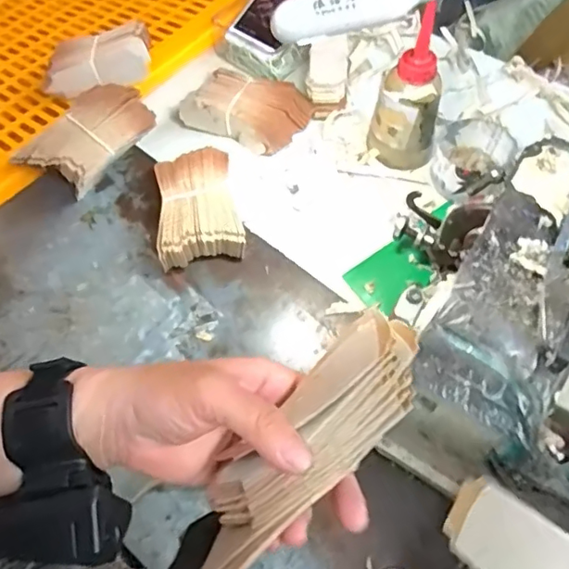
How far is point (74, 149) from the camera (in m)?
0.52
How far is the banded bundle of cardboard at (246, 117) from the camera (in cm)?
59.2
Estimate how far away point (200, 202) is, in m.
0.51
